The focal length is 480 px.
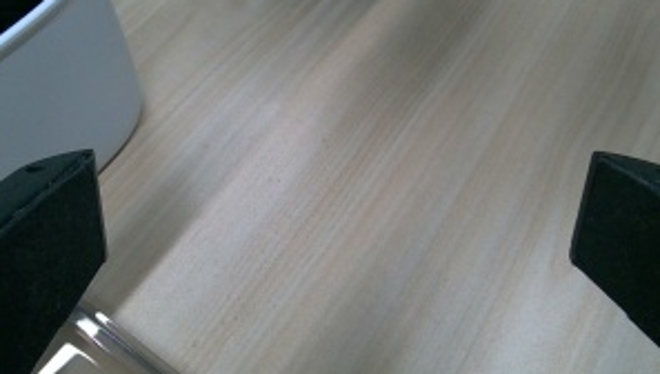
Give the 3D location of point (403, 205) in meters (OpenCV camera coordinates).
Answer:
(0.027, 0.007, 0.185)

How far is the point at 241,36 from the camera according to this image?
0.220 meters

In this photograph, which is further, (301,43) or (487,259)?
(301,43)

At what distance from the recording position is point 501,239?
18.1cm

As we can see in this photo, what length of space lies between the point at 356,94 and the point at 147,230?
10.2 centimetres

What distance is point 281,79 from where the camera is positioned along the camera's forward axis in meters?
0.210

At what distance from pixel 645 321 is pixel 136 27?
0.723 feet

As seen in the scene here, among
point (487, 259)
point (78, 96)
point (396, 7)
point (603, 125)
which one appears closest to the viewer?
point (78, 96)

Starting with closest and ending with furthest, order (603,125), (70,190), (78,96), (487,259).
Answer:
(70,190), (78,96), (487,259), (603,125)

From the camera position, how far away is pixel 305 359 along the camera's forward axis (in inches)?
6.22

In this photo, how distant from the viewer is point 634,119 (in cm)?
21.0

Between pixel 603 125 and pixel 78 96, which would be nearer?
pixel 78 96

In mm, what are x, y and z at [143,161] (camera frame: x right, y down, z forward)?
(-74, -10, 188)

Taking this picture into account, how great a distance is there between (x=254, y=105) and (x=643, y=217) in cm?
15.4

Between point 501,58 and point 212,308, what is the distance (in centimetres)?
16.4

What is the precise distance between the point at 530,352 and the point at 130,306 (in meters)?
0.134

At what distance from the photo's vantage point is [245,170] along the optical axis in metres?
0.188

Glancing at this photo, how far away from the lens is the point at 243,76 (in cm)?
20.9

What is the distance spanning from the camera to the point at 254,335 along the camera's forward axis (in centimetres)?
16.1

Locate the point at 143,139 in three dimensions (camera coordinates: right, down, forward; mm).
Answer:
(-76, -20, 192)

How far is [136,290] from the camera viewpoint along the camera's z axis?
165mm

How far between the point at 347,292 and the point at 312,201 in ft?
0.120

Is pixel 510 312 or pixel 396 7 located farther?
pixel 396 7
